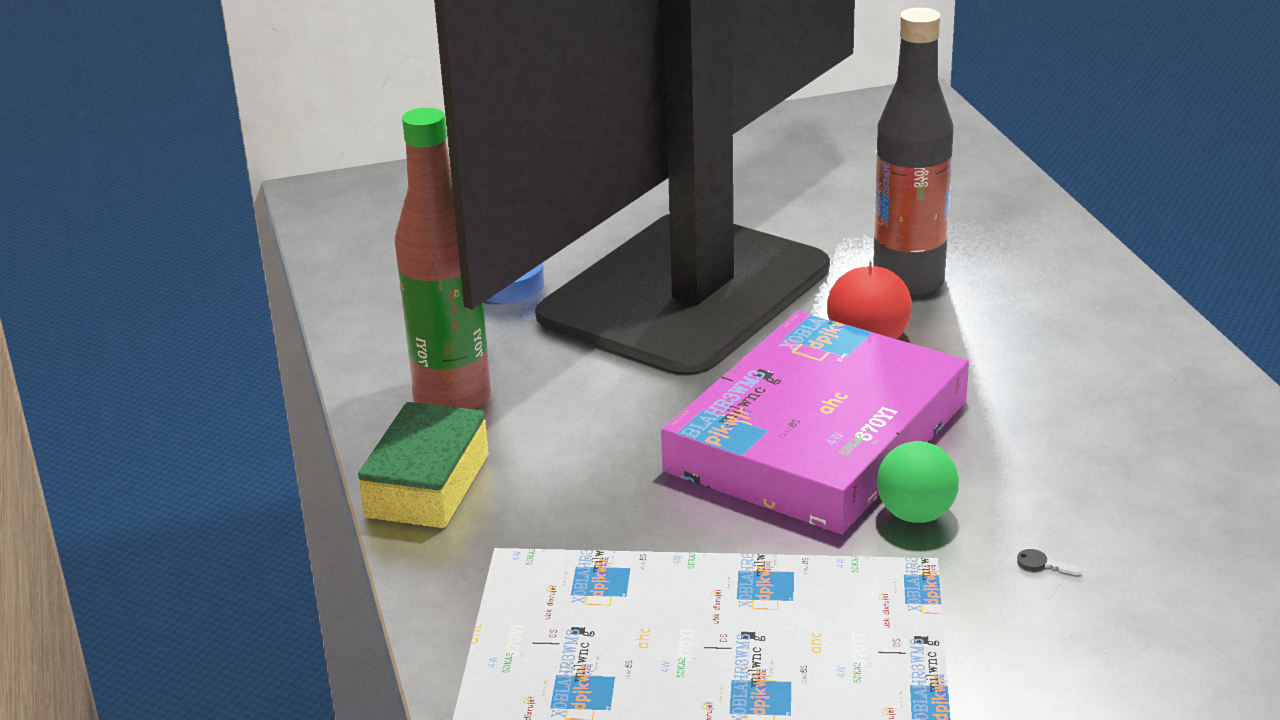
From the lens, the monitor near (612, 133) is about 141cm away.
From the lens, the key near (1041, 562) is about 124cm away.
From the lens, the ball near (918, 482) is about 126cm away.
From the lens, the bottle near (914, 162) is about 149cm away.
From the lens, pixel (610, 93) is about 139cm away.
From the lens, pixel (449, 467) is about 130cm away.
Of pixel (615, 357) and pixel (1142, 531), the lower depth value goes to pixel (1142, 531).
